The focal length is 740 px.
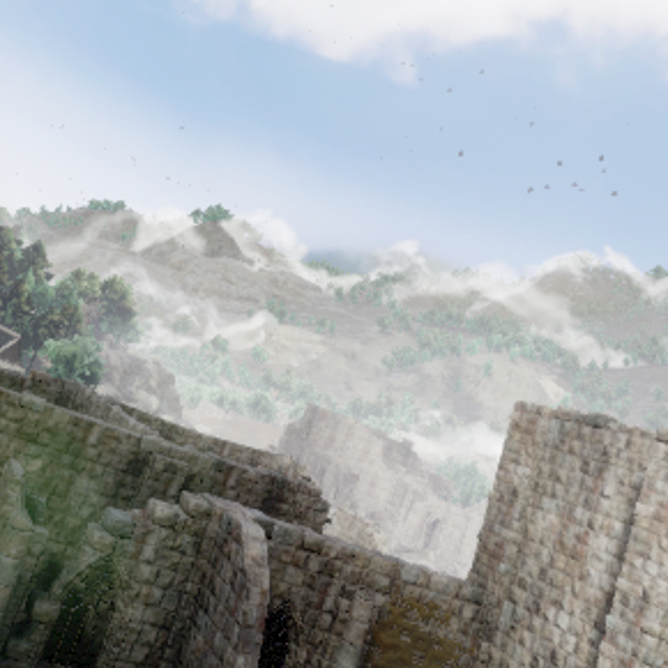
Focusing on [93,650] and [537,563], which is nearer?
[93,650]

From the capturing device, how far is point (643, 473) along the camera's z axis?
2270 cm

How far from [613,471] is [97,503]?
1499 cm

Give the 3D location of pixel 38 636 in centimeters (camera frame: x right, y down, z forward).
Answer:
(-727, 726, 1775)

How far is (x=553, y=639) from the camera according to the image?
23.4 meters

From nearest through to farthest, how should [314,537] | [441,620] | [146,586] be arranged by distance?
[146,586] → [314,537] → [441,620]

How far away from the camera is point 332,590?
2210cm

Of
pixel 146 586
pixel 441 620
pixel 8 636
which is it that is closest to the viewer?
pixel 8 636

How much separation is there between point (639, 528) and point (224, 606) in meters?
11.1

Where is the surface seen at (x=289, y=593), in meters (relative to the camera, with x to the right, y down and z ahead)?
(-1.50, 7.00, 21.38)

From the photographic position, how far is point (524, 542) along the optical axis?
990 inches

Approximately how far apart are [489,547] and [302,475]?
10.6m

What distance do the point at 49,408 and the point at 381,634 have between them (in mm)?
11588

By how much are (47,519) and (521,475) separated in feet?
48.4

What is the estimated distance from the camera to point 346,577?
22307 mm

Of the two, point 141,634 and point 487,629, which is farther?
point 487,629

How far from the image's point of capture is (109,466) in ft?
73.1

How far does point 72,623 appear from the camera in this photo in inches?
871

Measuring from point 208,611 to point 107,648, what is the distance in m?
2.84

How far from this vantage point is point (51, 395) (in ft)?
99.6

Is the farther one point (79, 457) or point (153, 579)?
point (79, 457)

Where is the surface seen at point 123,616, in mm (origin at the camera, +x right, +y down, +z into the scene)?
(-5497, 7065, 18939)

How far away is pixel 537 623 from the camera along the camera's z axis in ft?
78.5
